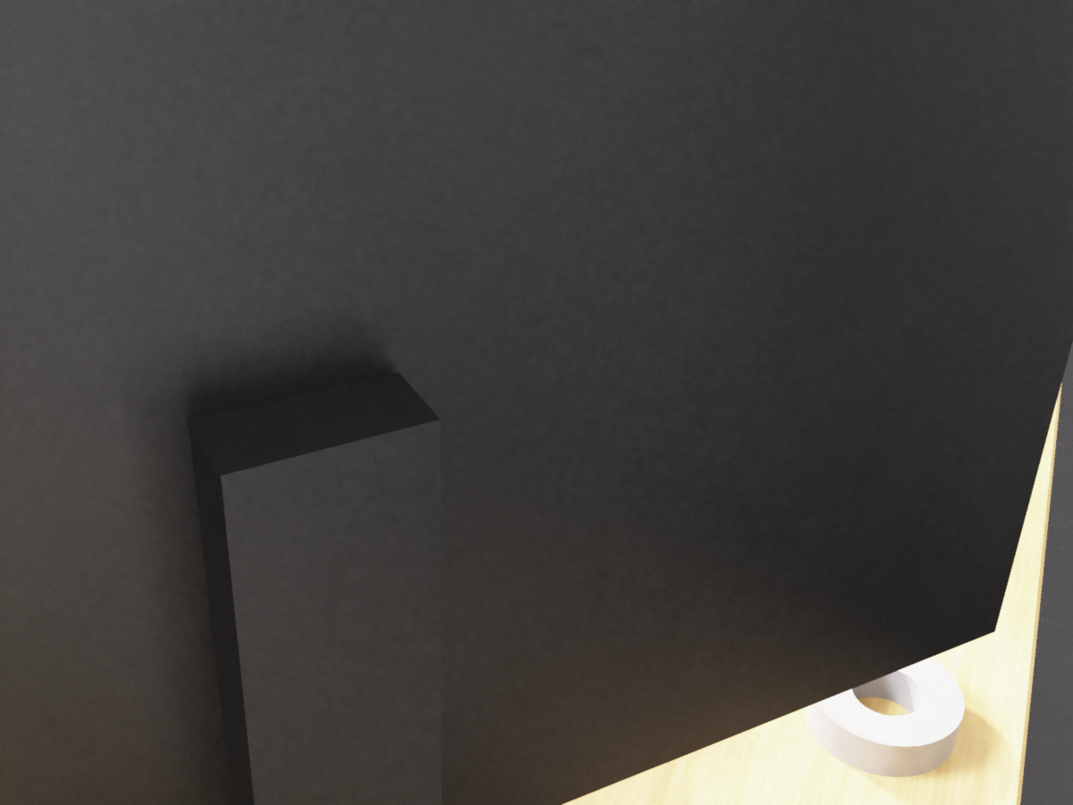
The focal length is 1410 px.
- distance camera to pixel (295, 760) (cm): 37.7
- pixel (110, 488)–pixel (584, 182) distance (cm): 14.0
- pixel (812, 364) or pixel (159, 395) in front: pixel (159, 395)
- pixel (584, 182) depth from viewpoint (cm): 36.4
- pixel (23, 38) vs pixel (972, 572) farther: pixel (972, 572)
- depth of pixel (110, 488) (cm): 34.0
